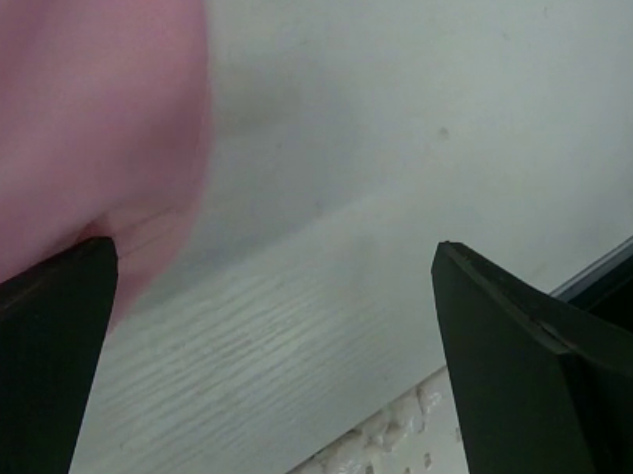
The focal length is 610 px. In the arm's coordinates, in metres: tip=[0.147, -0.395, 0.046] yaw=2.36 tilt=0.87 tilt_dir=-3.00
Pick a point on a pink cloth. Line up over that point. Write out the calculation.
Pink cloth: pixel (5, 53)
Going straight down, the gripper lands at: (222, 227)
Gap right in the image ~ -0.053 m
Gap up in the image ~ 0.049 m
Image right, in the arm's axes = (cos(yaw), sin(yaw)) = (cos(2.36), sin(2.36)) = (-0.710, 0.704)
Image up, in the arm's axes = (-sin(yaw), cos(yaw)) = (-0.704, -0.710)
Move = gap right * image right + gap up * image up = -0.053 * (-0.710, 0.704) + 0.049 * (-0.704, -0.710) = (0.003, -0.072) m
New position = tip + move = (0.147, -0.395) + (0.003, -0.072) = (0.150, -0.467) m
Distance to move = sqrt(0.003**2 + (-0.072)**2) = 0.072 m
Already lined up (within 0.02 m)? 0.072 >= 0.02, so no
